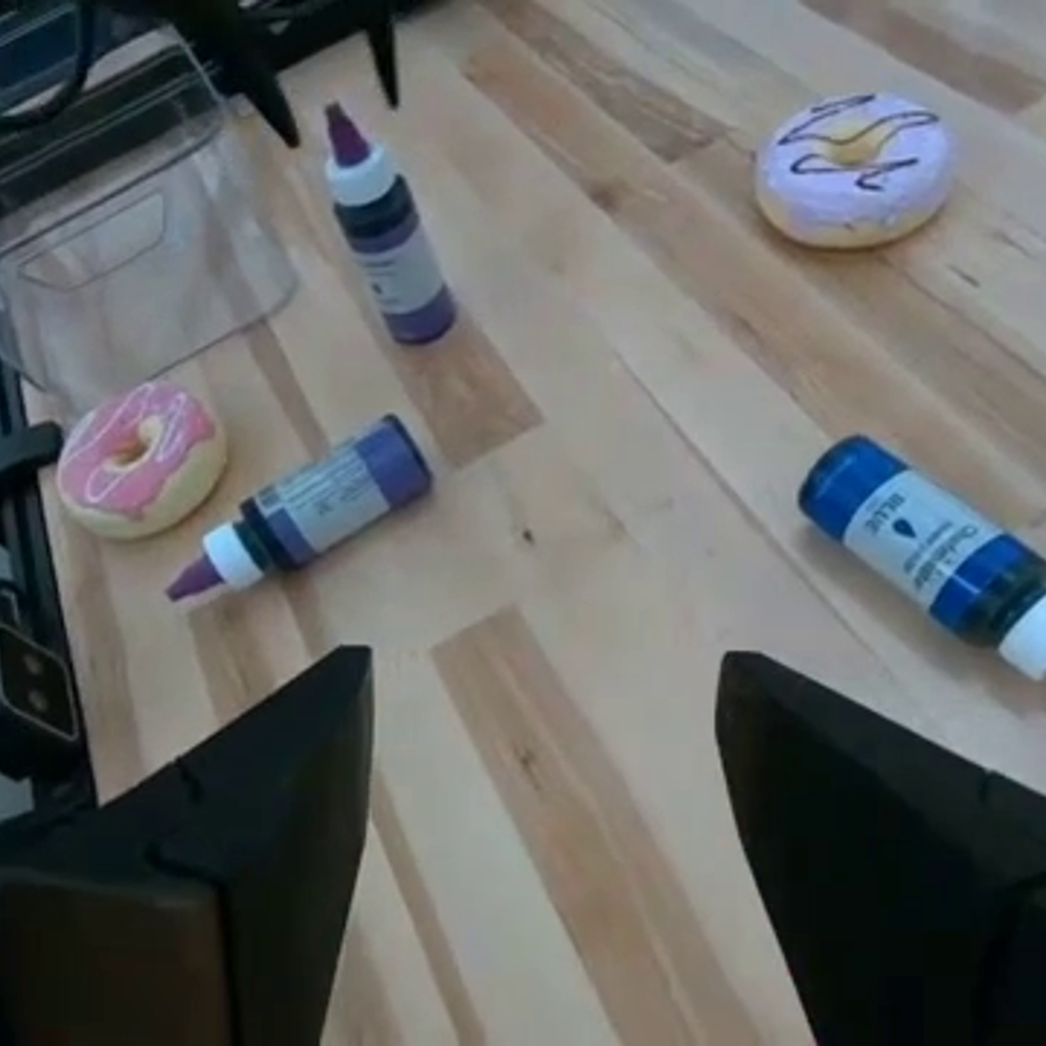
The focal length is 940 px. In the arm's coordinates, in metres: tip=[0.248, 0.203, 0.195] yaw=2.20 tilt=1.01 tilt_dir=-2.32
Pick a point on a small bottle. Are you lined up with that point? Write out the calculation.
Small bottle: at (960, 565)
Where the gripper would land if lowered vertically: (709, 999)
Gap right in the image: about 0.096 m
Gap up in the image: about 0.113 m
Image right, in the arm's axes = (cos(yaw), sin(yaw)) = (cos(2.20), sin(2.20)) = (-0.589, 0.808)
Image up, in the arm's axes = (-sin(yaw), cos(yaw)) = (-0.808, -0.589)
Move = gap right * image right + gap up * image up = 0.096 * (-0.589, 0.808) + 0.113 * (-0.808, -0.589) = (-0.148, 0.011) m
New position = tip + move = (0.248, 0.203) + (-0.148, 0.011) = (0.100, 0.214) m
Distance to move = sqrt((-0.148)^2 + 0.011^2) = 0.148 m
Lined up (within 0.02 m)? 0.148 >= 0.02, so no
